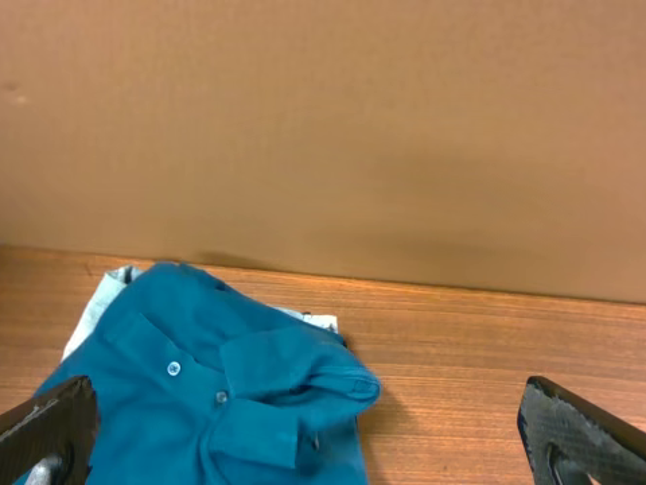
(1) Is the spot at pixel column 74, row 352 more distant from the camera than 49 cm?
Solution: No.
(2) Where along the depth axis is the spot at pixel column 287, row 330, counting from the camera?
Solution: 39.2 cm.
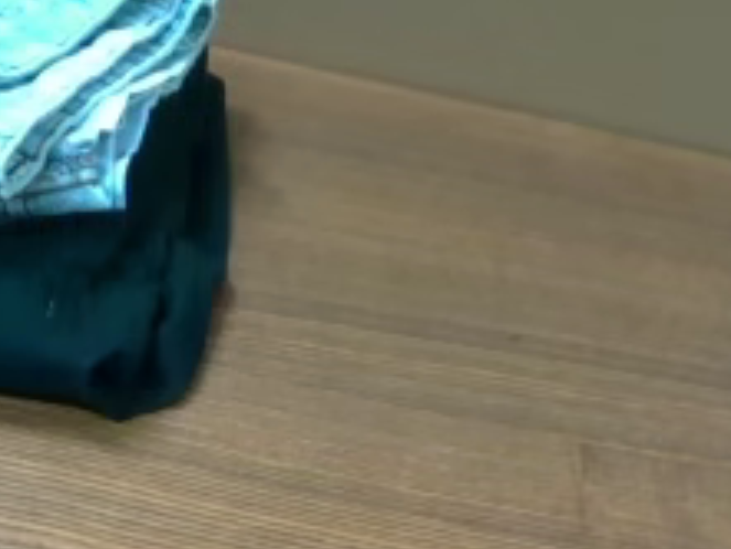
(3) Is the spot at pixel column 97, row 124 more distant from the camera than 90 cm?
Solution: No.
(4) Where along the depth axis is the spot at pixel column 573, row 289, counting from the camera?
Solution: 48.0 cm.
